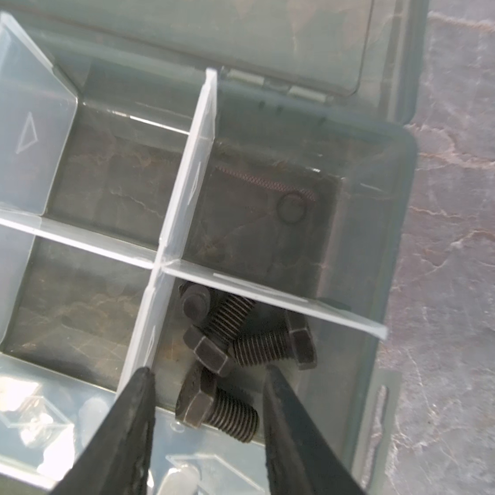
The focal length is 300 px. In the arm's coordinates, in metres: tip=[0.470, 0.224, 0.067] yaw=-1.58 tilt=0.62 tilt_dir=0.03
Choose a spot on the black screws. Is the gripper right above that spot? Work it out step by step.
Black screws: at (250, 346)
Spot straight below the gripper: (206, 364)
Gap right in the image ≈ 0.019 m
Gap up in the image ≈ 0.004 m
Image right, in the arm's axes = (cos(yaw), sin(yaw)) = (cos(-1.58), sin(-1.58)) = (-0.009, -1.000)
Image up, in the arm's axes = (-sin(yaw), cos(yaw)) = (1.000, -0.009)
Move = gap right * image right + gap up * image up = 0.019 * (-0.009, -1.000) + 0.004 * (1.000, -0.009) = (0.004, -0.019) m
Target = tip + move = (0.470, 0.224) + (0.004, -0.019) = (0.474, 0.205) m
Distance to move = sqrt(0.004^2 + (-0.019)^2) = 0.019 m
Lined up (within 0.02 m)? 0.019 < 0.02, so yes
